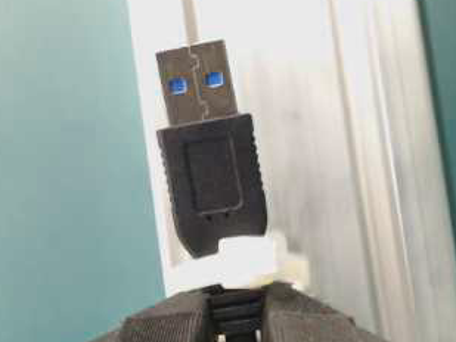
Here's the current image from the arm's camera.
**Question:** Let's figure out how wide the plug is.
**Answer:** 1.5 cm

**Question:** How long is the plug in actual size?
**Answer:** 3.3 cm

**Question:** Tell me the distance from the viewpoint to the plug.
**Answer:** 15.5 cm

